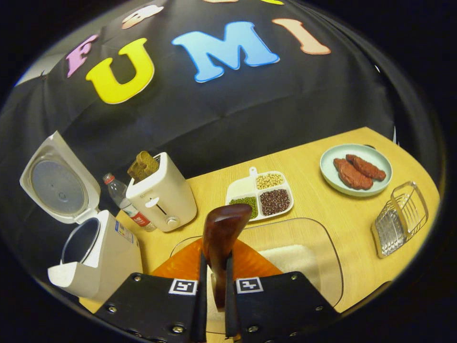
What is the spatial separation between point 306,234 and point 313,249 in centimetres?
4.5

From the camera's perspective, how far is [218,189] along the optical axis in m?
0.46

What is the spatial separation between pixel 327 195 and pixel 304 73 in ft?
1.75

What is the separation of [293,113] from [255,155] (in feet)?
0.83

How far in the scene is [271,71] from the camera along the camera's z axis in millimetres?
443

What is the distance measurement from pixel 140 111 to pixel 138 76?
0.578 feet

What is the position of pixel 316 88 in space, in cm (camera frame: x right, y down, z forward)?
(36.7, -38.4, 45.4)

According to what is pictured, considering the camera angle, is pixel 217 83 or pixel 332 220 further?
pixel 217 83

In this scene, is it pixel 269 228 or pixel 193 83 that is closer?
pixel 269 228

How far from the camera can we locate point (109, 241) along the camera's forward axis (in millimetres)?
201

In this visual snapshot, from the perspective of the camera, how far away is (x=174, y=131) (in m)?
0.55

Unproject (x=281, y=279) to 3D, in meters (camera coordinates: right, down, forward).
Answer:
(0.033, 0.070, 0.063)

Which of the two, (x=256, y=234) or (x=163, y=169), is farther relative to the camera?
(x=163, y=169)

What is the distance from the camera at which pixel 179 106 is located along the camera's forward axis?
50.5cm

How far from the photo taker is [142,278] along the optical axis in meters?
0.06

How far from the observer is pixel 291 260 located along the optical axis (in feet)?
0.60

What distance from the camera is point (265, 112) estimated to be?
53.0 cm
